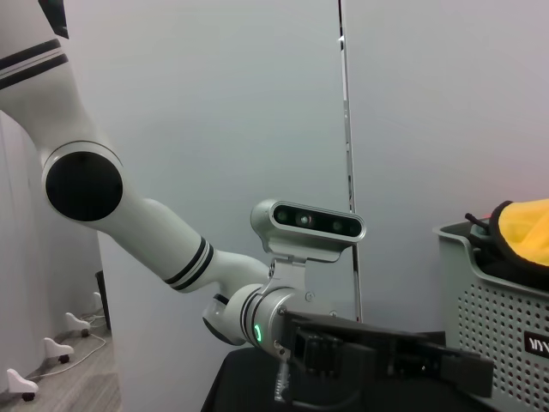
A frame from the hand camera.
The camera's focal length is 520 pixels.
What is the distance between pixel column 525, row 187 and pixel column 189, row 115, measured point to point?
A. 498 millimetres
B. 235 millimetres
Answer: A
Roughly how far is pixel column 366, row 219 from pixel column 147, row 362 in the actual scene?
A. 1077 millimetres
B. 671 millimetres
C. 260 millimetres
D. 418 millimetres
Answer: D
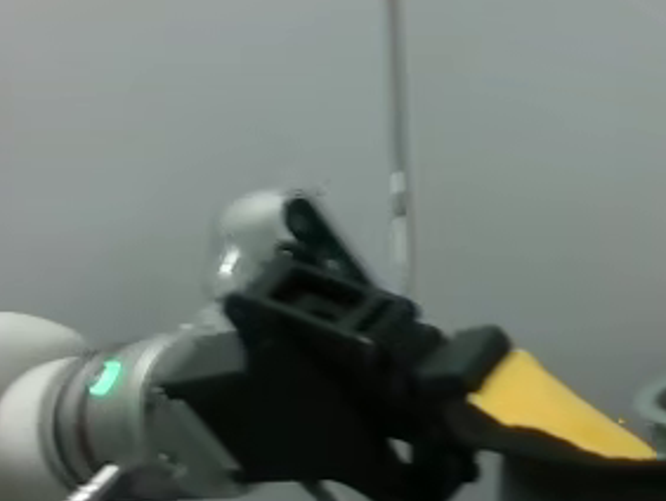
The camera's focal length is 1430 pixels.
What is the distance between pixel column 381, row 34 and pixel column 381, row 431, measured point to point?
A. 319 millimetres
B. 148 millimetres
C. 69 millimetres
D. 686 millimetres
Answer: A
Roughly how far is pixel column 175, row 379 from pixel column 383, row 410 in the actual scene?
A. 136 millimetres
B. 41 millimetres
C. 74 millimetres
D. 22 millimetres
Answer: C
